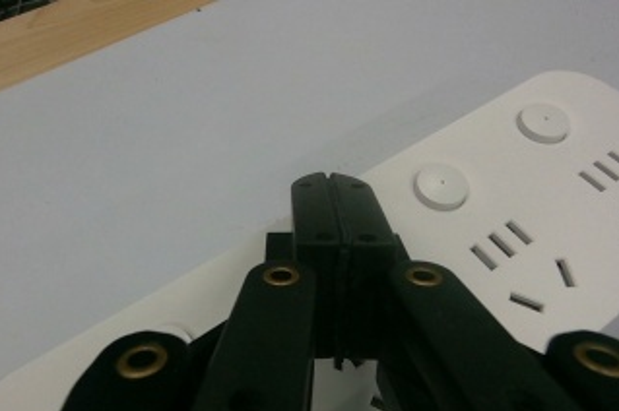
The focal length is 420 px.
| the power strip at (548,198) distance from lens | 0.115 metres |
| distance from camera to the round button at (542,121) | 0.127 metres |
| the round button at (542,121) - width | 0.016 metres |
